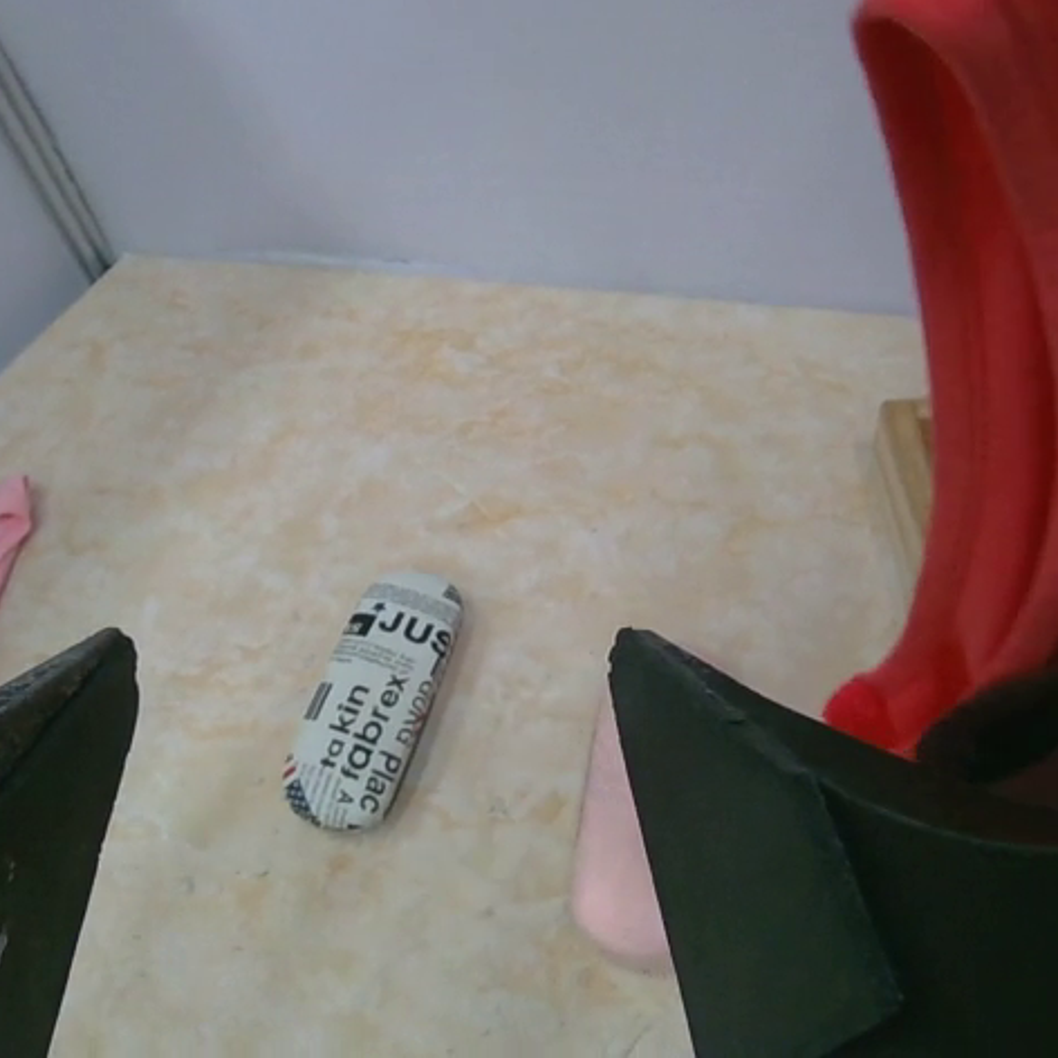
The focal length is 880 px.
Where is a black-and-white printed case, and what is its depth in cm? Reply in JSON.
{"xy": [375, 700], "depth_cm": 46.9}
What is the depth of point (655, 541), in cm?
53.7
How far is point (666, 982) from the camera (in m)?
0.380
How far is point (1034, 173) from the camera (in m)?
0.144
